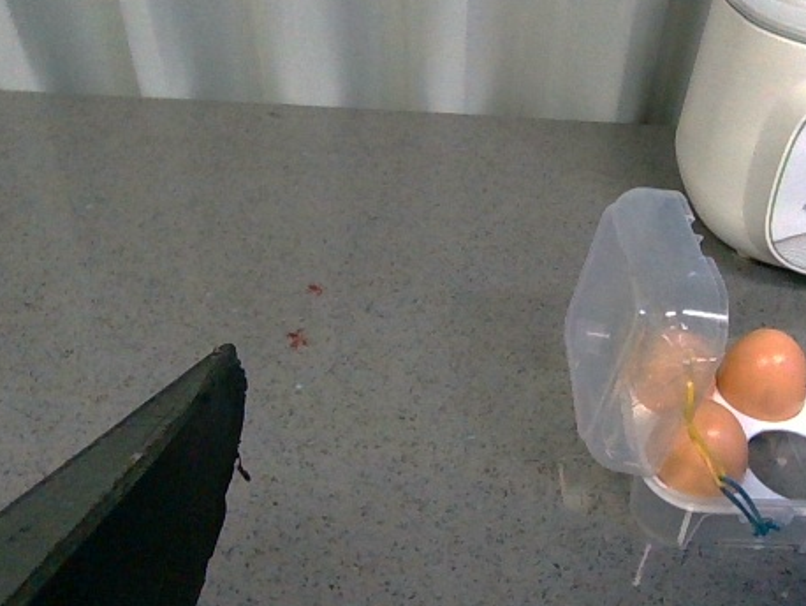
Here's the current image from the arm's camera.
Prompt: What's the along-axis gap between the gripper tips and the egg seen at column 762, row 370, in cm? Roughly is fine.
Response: ~17 centimetres

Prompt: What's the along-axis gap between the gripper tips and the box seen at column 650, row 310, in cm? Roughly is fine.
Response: ~13 centimetres

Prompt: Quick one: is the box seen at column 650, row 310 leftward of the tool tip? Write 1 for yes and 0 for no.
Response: 0

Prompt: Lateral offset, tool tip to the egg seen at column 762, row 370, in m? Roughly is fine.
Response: 0.13 metres to the right

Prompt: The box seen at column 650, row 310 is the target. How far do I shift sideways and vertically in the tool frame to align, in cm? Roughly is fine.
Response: 6 centimetres to the right, 9 centimetres down

